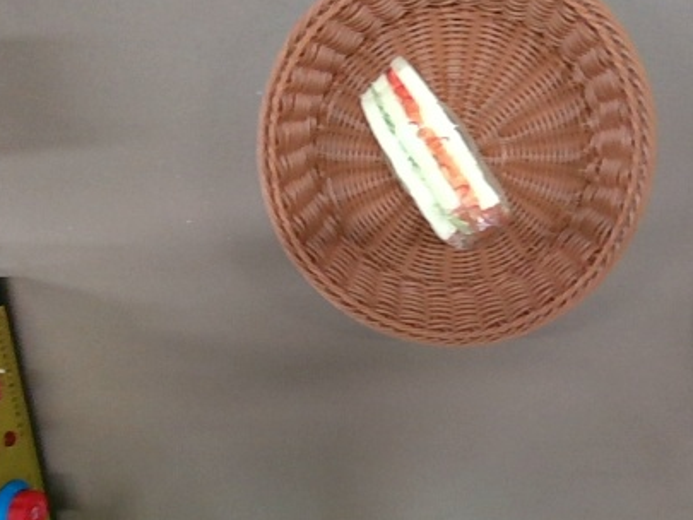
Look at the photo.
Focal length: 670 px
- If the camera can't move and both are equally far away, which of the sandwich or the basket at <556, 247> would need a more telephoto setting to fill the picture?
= the sandwich
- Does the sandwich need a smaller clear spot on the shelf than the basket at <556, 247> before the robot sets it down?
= yes
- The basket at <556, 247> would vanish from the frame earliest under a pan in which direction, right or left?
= left
